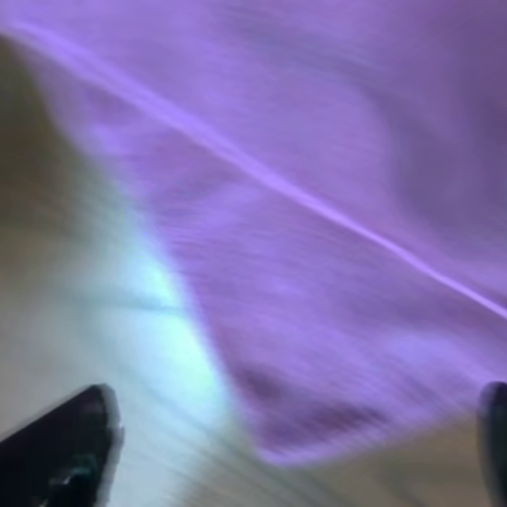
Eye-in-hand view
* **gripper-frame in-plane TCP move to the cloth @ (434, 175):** right by 2.3 in; up by 0.8 in
